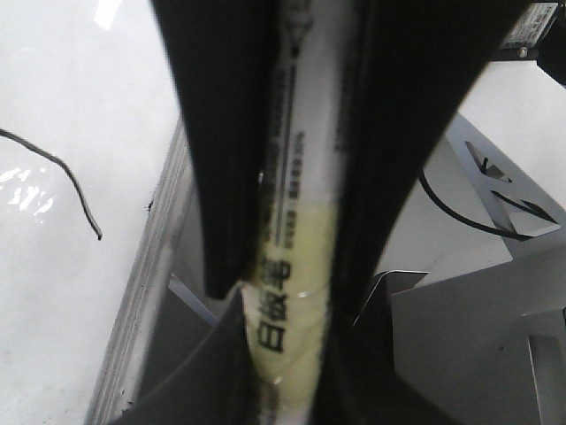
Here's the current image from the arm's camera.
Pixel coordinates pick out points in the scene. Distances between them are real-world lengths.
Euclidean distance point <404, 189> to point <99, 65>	21.8cm.
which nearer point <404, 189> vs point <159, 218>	Point <404, 189>.
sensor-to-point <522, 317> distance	53.0cm.
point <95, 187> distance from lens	22.2cm.
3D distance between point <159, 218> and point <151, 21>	12.6cm.
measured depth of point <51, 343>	19.2cm.
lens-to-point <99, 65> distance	24.0cm.
